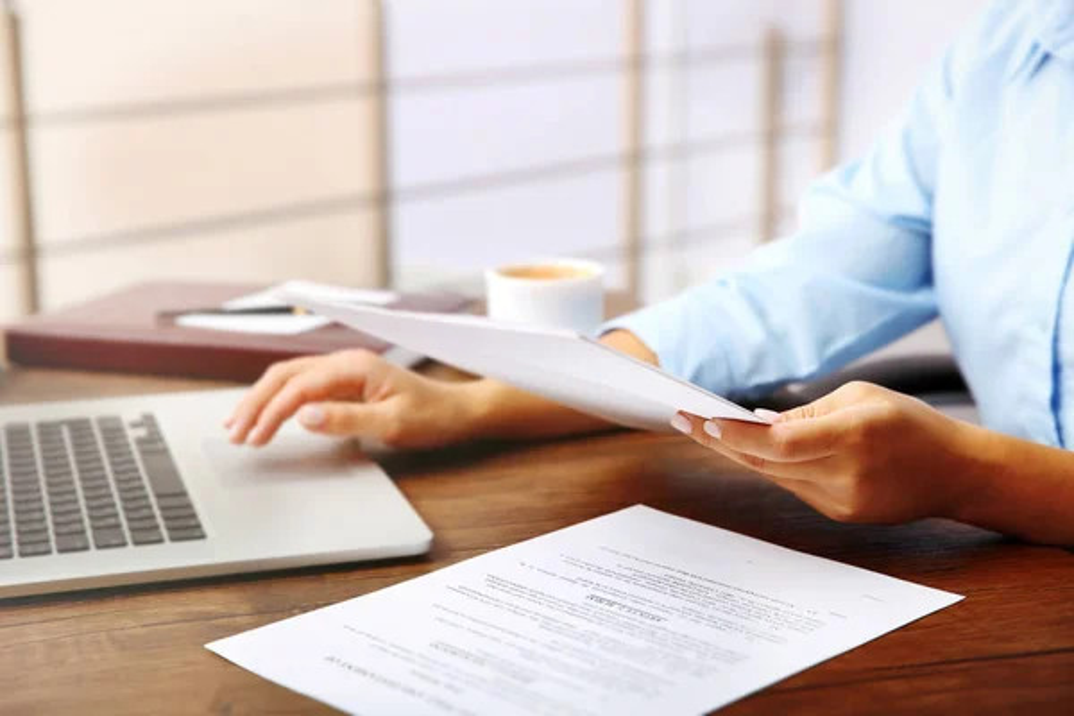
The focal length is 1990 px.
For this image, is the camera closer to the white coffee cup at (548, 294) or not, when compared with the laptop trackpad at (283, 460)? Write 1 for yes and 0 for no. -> 0
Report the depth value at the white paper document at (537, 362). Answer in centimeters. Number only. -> 103.3
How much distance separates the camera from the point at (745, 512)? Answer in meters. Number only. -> 1.086
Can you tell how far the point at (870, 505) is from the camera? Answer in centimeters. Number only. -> 102.6
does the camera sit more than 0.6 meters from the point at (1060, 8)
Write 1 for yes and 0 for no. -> 1
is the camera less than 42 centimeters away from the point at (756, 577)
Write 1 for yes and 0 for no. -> 0
